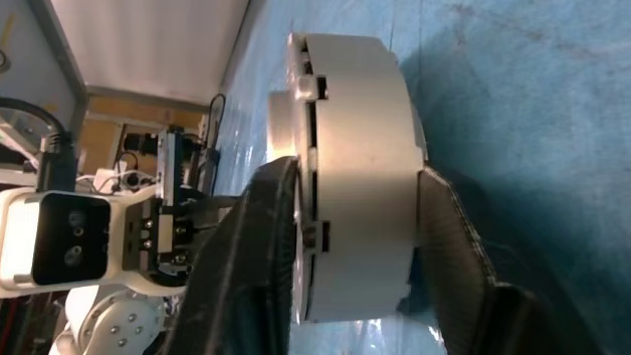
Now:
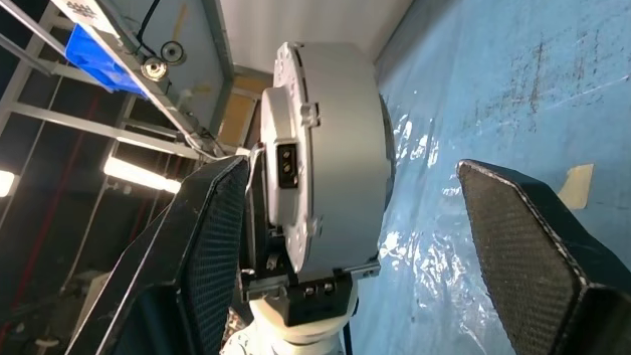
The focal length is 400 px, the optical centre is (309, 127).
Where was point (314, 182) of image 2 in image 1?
moved
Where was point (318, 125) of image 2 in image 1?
moved
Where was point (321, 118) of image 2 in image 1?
moved
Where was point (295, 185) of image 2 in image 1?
moved
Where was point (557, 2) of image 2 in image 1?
out of view
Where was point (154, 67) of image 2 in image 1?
out of view
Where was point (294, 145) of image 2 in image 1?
moved
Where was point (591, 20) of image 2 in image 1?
out of view
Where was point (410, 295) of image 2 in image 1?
hidden
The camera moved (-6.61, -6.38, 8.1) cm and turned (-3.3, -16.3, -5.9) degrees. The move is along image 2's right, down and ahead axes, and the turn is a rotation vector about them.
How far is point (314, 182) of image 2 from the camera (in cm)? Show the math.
Same point in image 1: it moved, so can't triangulate
Depth ≈ 11.1 cm
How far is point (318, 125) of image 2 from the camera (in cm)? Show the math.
Same point in image 1: it moved, so can't triangulate
Depth ≈ 11.1 cm
